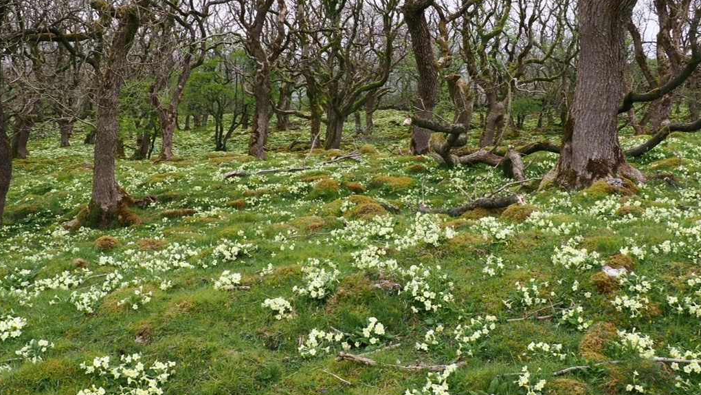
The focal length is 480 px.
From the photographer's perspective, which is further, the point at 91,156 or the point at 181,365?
the point at 91,156

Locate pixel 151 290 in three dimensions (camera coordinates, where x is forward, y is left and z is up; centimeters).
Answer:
(895, 377, -175)

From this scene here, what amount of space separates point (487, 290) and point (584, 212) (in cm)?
439

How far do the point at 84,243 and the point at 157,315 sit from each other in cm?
729

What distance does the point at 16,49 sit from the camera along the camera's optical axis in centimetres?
1503

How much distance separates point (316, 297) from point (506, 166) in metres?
11.3

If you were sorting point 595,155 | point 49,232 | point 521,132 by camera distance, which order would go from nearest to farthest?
point 595,155, point 49,232, point 521,132

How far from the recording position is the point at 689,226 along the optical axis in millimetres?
9231

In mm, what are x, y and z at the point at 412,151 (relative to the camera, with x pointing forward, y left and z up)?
(24192, -3102, 2295)

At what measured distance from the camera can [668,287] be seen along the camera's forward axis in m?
7.21

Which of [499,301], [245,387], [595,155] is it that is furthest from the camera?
[595,155]

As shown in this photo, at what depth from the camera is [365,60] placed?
4448 cm

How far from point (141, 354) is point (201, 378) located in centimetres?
117

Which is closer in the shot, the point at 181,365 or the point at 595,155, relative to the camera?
the point at 181,365

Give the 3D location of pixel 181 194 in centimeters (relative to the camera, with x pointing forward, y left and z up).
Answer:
(1877, 673, 12)

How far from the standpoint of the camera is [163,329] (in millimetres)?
7594

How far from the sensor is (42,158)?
39.0 metres

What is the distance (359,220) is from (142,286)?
19.2ft

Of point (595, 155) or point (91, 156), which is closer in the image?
point (595, 155)

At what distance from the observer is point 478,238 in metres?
9.92

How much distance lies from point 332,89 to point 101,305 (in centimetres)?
2885

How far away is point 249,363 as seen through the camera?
666cm
